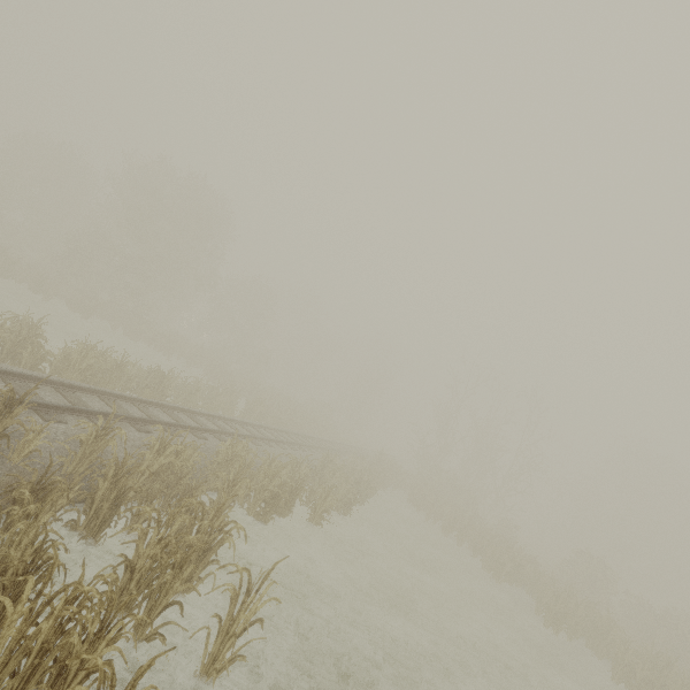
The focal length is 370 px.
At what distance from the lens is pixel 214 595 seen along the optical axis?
736 centimetres

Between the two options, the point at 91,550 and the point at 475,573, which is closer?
the point at 91,550

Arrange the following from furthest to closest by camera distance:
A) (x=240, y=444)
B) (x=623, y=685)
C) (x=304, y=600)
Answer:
(x=623, y=685) > (x=240, y=444) > (x=304, y=600)

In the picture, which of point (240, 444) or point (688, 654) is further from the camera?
point (688, 654)

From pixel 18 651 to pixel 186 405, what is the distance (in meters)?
14.3

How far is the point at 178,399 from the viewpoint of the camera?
17417mm

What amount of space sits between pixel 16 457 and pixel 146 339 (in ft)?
85.8

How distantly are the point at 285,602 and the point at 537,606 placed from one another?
1537 cm

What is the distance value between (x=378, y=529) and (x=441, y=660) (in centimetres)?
829

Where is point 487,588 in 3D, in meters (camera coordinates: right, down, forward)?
(6.84, 11.70, 17.78)

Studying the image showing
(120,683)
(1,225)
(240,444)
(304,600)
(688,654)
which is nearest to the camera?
(120,683)

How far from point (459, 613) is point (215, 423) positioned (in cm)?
1146

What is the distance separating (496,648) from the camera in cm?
1211

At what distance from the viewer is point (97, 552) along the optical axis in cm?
678

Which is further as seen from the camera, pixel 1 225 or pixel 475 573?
pixel 1 225

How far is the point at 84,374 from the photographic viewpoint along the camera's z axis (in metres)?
12.9

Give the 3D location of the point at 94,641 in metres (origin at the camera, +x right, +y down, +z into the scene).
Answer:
(-2.64, 3.12, 4.00)
